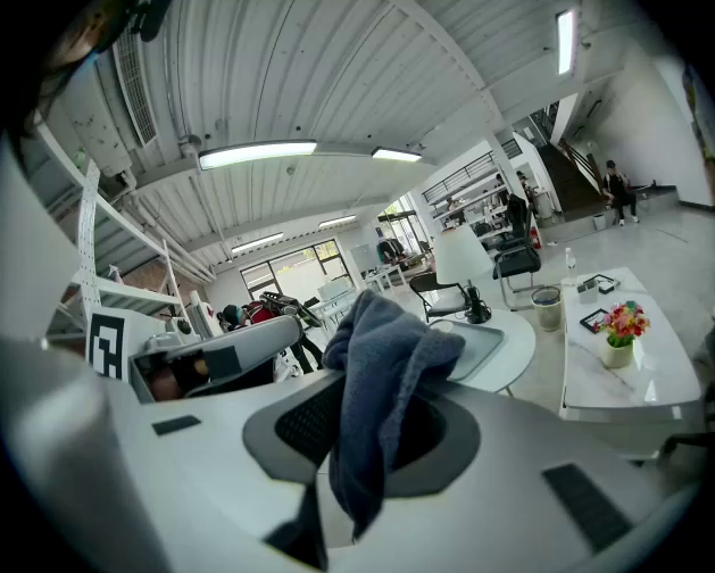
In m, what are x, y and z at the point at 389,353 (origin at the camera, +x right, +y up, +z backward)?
(0.016, -0.034, -0.083)

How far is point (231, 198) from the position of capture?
2.106m

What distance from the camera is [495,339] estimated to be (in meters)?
0.431

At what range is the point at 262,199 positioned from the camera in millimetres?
2541

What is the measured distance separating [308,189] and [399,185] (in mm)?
2595

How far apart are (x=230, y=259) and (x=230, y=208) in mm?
1878

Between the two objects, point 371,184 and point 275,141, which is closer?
point 275,141

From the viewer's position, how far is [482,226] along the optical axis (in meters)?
3.005

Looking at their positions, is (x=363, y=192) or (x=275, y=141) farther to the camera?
(x=363, y=192)

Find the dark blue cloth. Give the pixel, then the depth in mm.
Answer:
(383, 364), 82 mm

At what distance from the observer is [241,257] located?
4.022 m

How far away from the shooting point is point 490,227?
9.507 feet

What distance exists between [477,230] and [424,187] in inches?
79.61

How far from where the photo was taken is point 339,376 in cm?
9.1

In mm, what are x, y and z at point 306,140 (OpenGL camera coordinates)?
(-540, 1519, -1425)

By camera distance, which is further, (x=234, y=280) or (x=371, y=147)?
(x=234, y=280)

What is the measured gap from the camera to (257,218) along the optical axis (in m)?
3.040

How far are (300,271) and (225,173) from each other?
118.73 inches
